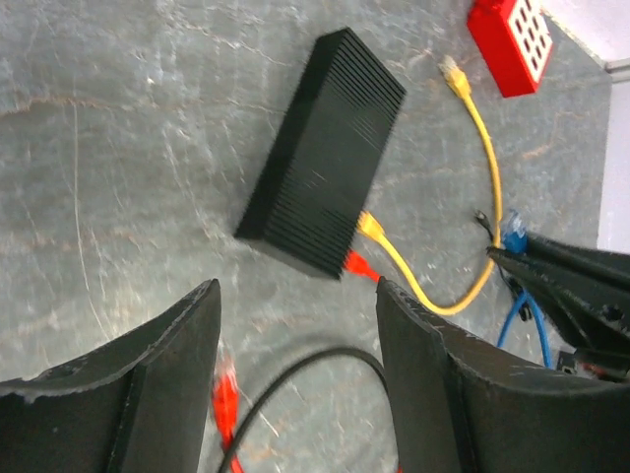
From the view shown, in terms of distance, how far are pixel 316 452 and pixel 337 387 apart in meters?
0.047

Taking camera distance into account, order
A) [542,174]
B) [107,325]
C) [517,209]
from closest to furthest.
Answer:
[107,325] < [517,209] < [542,174]

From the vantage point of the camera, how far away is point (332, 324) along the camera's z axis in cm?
30.1

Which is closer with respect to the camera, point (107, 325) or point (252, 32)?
point (107, 325)

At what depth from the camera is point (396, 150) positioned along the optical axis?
1.091ft

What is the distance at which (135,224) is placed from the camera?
0.676 ft

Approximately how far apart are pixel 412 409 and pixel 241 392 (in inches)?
6.93

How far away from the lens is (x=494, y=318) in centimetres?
46.3

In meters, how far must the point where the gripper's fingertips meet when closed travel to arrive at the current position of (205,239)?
0.100

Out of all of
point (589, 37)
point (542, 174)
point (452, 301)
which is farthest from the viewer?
point (589, 37)

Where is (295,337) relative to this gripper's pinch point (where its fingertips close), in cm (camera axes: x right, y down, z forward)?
(-0.7, 4.7, 13.0)

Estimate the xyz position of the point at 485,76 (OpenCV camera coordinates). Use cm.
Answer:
(16.4, -15.4, 41.3)

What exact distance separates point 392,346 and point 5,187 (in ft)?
0.539

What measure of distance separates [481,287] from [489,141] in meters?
0.143

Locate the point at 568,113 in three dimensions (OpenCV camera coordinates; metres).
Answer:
(0.329, -0.159, 0.558)

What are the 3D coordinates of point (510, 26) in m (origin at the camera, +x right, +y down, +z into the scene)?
(0.169, -0.182, 0.372)

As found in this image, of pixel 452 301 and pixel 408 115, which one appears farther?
pixel 452 301

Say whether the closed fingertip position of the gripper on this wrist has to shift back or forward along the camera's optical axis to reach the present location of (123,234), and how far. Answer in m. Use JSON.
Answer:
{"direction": "forward", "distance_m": 0.053}

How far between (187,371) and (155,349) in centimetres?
1.7

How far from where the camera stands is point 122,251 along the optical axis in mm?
203

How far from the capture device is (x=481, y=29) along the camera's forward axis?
38.1cm

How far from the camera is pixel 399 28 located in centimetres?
32.4

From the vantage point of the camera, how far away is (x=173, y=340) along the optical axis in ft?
0.303

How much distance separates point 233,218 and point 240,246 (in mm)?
17

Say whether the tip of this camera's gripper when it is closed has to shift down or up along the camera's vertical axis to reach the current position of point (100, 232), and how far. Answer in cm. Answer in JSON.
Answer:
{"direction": "up", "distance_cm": 2.1}

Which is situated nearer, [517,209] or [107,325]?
[107,325]

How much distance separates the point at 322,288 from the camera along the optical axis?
292 mm
